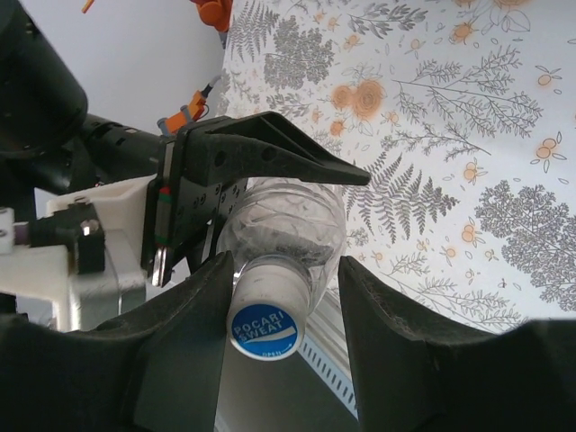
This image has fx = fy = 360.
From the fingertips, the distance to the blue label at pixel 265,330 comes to 0.034 meters.
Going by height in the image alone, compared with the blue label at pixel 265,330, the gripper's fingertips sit higher.
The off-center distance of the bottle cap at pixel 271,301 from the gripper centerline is 0.004 meters to the left.
